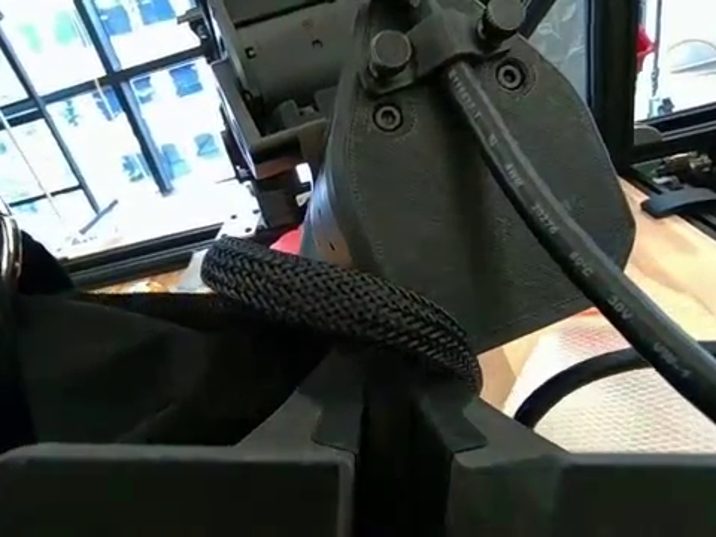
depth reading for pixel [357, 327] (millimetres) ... 85
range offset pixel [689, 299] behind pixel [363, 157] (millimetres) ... 255
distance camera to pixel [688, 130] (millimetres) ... 507
